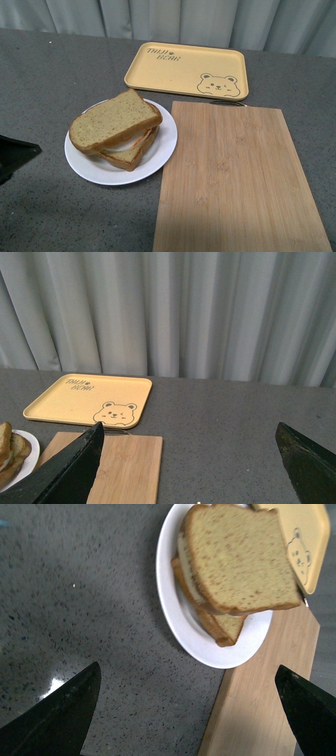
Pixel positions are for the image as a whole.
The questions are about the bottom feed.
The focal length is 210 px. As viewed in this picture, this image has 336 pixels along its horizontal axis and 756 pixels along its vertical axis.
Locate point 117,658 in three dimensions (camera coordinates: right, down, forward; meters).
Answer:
(-0.045, 0.023, 0.188)

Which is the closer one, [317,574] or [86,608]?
[86,608]

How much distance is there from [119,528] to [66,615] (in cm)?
9.3

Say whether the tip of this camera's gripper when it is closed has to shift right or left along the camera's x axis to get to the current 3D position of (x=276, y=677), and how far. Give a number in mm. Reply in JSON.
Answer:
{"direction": "right", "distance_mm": 44}

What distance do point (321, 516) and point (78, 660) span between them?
617mm

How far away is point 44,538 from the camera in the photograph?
0.153 metres

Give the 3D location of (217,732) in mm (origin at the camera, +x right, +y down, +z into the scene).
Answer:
(59, 118, 249)

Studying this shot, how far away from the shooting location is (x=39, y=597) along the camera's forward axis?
0.493 ft

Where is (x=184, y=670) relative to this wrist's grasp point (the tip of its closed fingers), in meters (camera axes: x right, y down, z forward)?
(0.008, 0.024, 0.134)

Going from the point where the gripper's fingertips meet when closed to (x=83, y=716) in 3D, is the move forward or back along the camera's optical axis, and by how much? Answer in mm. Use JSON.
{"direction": "back", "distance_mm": 18}

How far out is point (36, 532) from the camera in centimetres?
15.0

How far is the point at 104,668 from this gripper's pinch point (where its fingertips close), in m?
0.102

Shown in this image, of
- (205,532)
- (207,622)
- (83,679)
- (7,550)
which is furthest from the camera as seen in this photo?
(207,622)

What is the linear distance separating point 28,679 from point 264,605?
0.206 m

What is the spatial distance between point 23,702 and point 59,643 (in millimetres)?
47

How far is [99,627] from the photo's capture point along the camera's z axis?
0.178m

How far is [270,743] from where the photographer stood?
318 millimetres

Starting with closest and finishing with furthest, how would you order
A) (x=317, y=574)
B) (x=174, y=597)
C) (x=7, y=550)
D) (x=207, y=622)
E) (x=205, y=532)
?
(x=7, y=550), (x=205, y=532), (x=174, y=597), (x=207, y=622), (x=317, y=574)

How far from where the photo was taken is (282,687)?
96 millimetres

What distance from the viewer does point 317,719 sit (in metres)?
0.076

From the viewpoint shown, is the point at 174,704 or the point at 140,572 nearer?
the point at 140,572

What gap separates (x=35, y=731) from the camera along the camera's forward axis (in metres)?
0.060

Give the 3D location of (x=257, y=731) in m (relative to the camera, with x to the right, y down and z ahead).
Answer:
(0.127, 0.140, 0.297)

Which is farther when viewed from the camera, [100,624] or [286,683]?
[100,624]

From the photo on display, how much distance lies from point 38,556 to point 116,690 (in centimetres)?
12.3

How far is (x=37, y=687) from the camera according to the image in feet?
0.492
